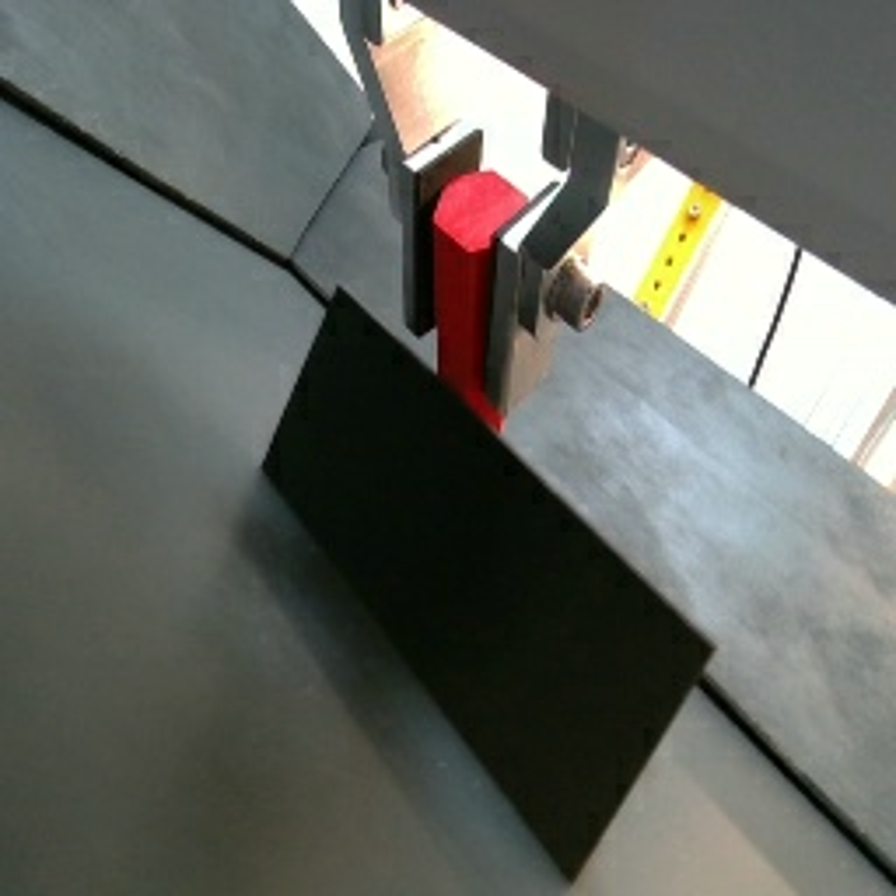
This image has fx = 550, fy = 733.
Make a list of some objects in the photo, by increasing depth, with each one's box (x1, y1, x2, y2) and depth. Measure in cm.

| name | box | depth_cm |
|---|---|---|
| black rectangular panel | [266, 294, 710, 875] | 12.0 |
| black rectangular panel | [0, 0, 371, 259] | 44.0 |
| yellow perforated strip | [634, 182, 721, 318] | 50.3 |

